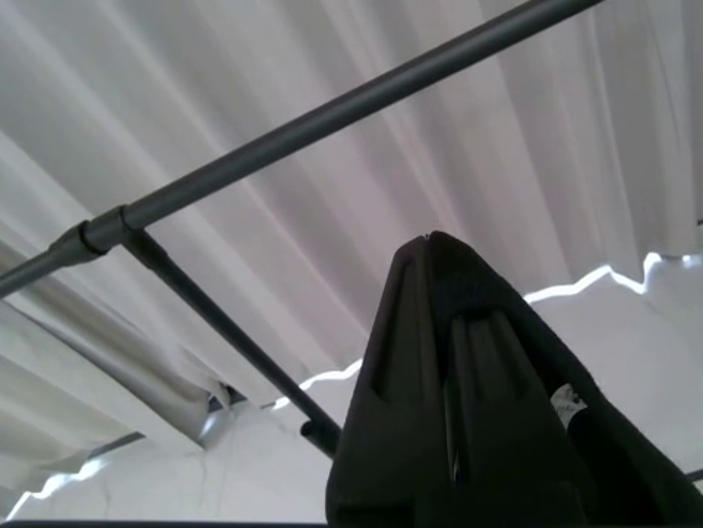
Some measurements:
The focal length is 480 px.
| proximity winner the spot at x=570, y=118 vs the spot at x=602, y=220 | spot at x=570, y=118 |
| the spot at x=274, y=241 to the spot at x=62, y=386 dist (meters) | 0.87 |
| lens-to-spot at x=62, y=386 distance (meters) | 1.59 |
